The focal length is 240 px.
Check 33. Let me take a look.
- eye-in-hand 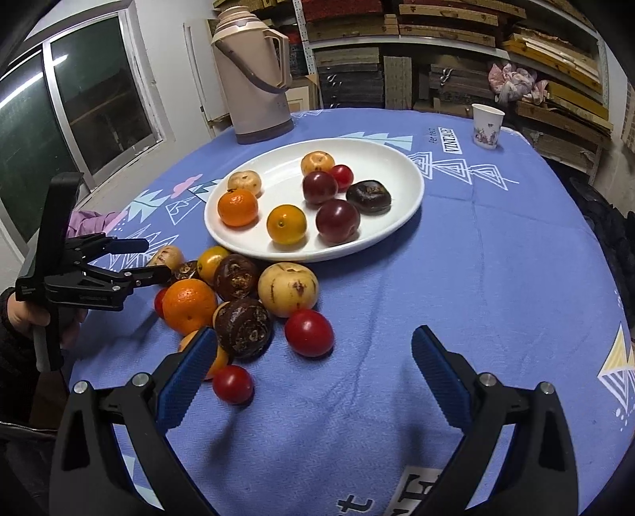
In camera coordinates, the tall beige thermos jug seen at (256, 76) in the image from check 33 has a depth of 41 centimeters.
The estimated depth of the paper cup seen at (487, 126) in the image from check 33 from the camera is 33 centimeters.
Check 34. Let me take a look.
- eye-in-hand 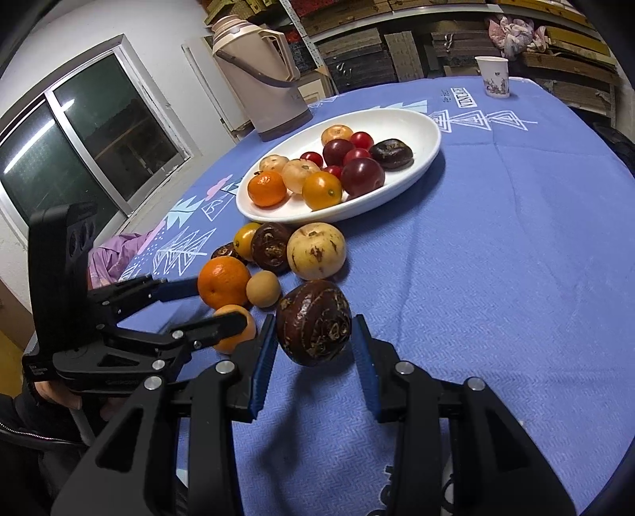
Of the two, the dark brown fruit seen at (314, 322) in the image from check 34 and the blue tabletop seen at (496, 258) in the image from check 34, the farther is the blue tabletop.
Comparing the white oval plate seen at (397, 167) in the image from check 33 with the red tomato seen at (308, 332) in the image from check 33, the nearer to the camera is the red tomato.
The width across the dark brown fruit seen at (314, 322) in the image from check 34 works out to 4 centimeters.
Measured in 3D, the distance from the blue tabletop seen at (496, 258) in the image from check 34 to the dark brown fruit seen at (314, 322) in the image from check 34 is 13 centimeters.
